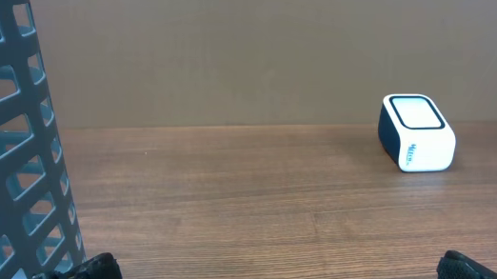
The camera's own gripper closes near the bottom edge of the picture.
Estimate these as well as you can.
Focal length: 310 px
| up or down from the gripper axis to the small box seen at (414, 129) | down |
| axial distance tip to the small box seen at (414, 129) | 0.36 meters |
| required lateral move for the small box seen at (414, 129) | right |
